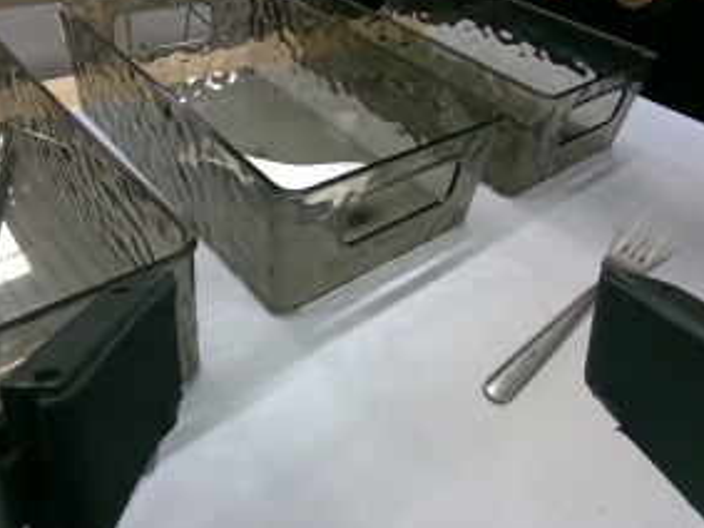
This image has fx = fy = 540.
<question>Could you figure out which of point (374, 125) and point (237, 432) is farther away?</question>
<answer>point (374, 125)</answer>
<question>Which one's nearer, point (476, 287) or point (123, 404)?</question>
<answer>point (123, 404)</answer>
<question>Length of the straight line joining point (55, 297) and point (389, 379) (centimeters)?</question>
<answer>16.4</answer>
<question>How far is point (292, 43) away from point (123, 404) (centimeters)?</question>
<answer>39.3</answer>
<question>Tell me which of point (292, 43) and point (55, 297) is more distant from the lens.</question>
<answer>point (292, 43)</answer>
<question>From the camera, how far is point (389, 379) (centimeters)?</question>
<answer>25.0</answer>
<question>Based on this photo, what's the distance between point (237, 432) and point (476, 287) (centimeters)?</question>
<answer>15.4</answer>
